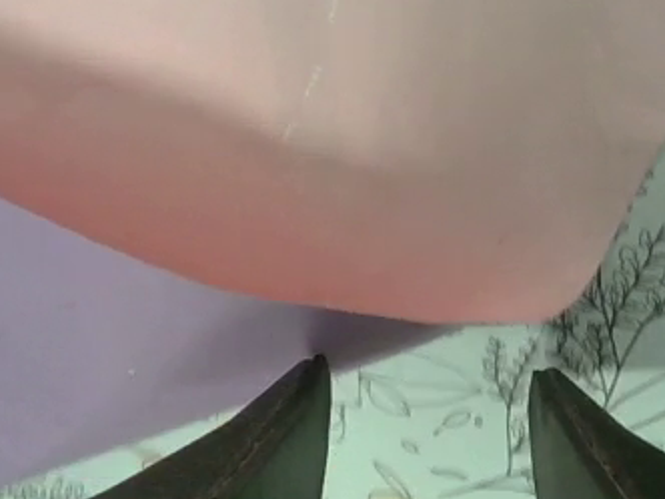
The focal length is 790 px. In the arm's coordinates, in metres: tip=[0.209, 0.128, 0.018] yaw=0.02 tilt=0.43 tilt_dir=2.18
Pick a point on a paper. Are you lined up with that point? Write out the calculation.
Paper: at (359, 55)
Spot straight below the gripper: (441, 350)
Gap right in the picture ≈ -0.015 m
Gap up in the picture ≈ 0.058 m
Picture right, in the arm's axes = (cos(yaw), sin(yaw)) = (cos(0.02), sin(0.02)) = (1.000, 0.020)
Picture up, in the arm's axes = (-sin(yaw), cos(yaw)) = (-0.020, 1.000)
Move = gap right · picture right + gap up · picture up = -0.015 · (1.000, 0.020) + 0.058 · (-0.020, 1.000) = (-0.016, 0.058) m
New position = tip + move = (0.209, 0.128) + (-0.016, 0.058) = (0.193, 0.186) m
Distance to move = √((-0.016)² + 0.058²) = 0.060 m
Lined up (within 0.02 m)? 0.060 ≥ 0.02, so no
